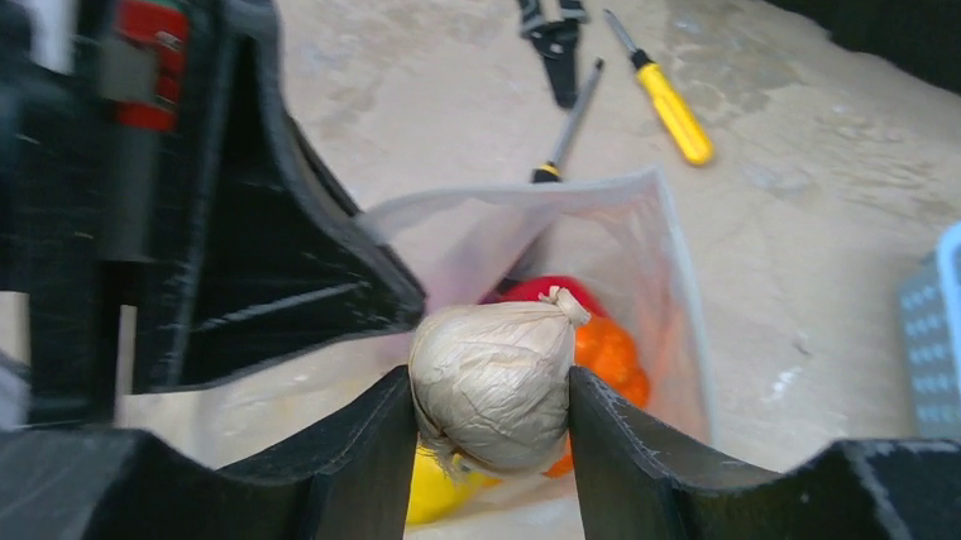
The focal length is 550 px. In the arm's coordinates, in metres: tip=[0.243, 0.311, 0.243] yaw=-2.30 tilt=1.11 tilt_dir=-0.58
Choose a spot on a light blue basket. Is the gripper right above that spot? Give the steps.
Light blue basket: at (959, 347)
Going straight down, the gripper lands at: (492, 378)
Offset right in the image ≈ 0.172 m
Offset up in the image ≈ 0.022 m
Image right, in the arm's axes = (cos(yaw), sin(yaw)) = (cos(-2.30), sin(-2.30)) = (-0.666, -0.746)
Image up, in the arm's axes = (-sin(yaw), cos(yaw)) = (0.746, -0.666)
Move = offset right · image right + offset up · image up = 0.172 · (-0.666, -0.746) + 0.022 · (0.746, -0.666) = (-0.098, -0.143) m
Target = tip + move = (0.243, 0.311) + (-0.098, -0.143) = (0.145, 0.168) m
Distance to move = √((-0.098)² + (-0.143)²) = 0.173 m
Lined up (within 0.02 m)? 0.173 ≥ 0.02, so no
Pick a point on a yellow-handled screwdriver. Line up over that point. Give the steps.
Yellow-handled screwdriver: at (675, 115)
Going straight down, the gripper lands at: (492, 378)
Offset right in the image ≈ 0.071 m
Offset up in the image ≈ 0.196 m
Image right, in the arm's axes = (cos(yaw), sin(yaw)) = (cos(-2.30), sin(-2.30)) = (-0.666, -0.746)
Image up, in the arm's axes = (-sin(yaw), cos(yaw)) = (0.746, -0.666)
Move = offset right · image right + offset up · image up = 0.071 · (-0.666, -0.746) + 0.196 · (0.746, -0.666) = (0.099, -0.184) m
Target = tip + move = (0.243, 0.311) + (0.099, -0.184) = (0.342, 0.127) m
Distance to move = √(0.099² + (-0.184)²) = 0.209 m
Already lined up (within 0.02 m)? 0.209 ≥ 0.02, so no
